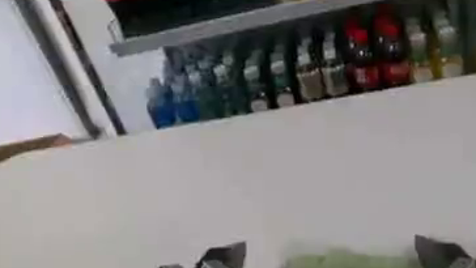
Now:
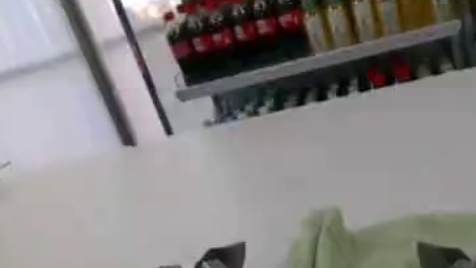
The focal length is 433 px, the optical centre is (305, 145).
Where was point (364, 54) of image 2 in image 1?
[344, 4]
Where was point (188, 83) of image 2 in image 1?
[126, 34]
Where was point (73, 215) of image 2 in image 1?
out of view
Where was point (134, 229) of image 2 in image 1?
out of view
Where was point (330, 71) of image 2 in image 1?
[301, 22]
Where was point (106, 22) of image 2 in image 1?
out of view
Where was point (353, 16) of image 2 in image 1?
out of view
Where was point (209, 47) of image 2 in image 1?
out of view
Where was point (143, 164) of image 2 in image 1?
out of view
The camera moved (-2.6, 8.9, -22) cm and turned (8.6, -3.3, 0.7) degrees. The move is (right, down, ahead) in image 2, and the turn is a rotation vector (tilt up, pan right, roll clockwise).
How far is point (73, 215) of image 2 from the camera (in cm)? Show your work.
In image 1: out of view, so can't triangulate
Depth: about 48.3 cm
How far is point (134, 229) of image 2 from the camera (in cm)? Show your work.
In image 1: out of view, so can't triangulate
Depth: about 41.2 cm
